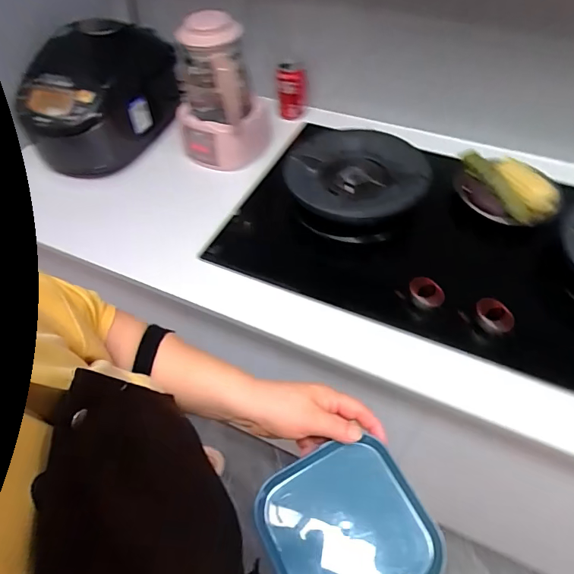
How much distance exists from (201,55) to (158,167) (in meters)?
0.251

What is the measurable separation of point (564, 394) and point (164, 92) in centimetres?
98.2

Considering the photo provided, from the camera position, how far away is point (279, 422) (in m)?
0.416

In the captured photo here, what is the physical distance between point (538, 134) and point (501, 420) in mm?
837

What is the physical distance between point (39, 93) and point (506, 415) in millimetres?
961

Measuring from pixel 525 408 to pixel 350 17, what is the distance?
2.936ft

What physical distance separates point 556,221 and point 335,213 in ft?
1.139

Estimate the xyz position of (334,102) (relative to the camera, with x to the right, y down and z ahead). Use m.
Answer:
(0.131, -0.510, 1.206)

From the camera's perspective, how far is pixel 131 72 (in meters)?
0.927

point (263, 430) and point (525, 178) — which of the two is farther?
point (525, 178)

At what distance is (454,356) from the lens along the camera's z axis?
2.029 ft

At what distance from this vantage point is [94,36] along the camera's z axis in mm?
888

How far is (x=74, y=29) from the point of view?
89.4 centimetres

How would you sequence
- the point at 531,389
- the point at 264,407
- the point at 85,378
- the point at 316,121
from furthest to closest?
the point at 316,121
the point at 531,389
the point at 264,407
the point at 85,378

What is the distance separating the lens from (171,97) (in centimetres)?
105.9

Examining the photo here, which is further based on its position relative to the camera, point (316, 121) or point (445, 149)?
point (316, 121)

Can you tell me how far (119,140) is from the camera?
0.912 meters

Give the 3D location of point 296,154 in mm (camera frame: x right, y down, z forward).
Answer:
(18, -254, 834)

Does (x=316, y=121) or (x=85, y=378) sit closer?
(x=85, y=378)

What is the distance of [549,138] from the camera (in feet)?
3.530

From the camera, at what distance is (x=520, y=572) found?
1.100m

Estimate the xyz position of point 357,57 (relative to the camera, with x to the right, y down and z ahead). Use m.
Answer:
(0.177, -0.572, 1.084)

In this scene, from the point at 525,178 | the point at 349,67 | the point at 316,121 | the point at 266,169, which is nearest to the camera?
the point at 525,178
